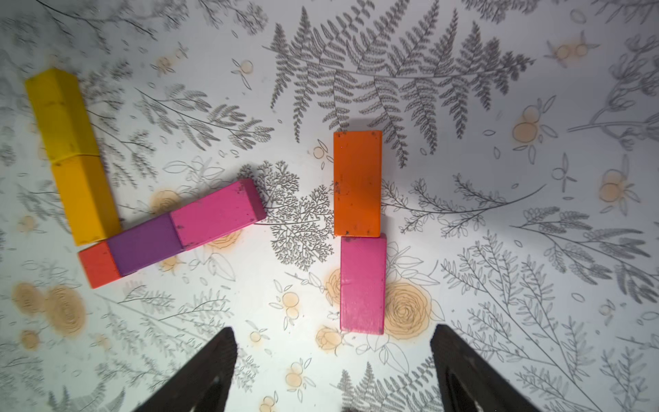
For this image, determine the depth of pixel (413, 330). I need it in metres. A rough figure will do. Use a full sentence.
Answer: Measured from the camera, pixel (413, 330) is 0.16 metres away.
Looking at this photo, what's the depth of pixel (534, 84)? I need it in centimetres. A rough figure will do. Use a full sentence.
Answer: Relative to the camera, pixel (534, 84) sits at a depth of 13 centimetres.
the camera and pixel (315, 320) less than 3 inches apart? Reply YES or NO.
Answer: NO
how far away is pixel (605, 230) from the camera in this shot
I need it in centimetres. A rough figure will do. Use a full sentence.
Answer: Pixel (605, 230) sits 14 centimetres from the camera.
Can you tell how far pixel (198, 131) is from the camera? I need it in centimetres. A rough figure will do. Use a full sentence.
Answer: The distance between the lens and pixel (198, 131) is 17 centimetres.
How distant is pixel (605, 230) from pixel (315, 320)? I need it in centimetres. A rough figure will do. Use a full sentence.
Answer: In the real scene, pixel (315, 320) and pixel (605, 230) are separated by 19 centimetres, point to point.
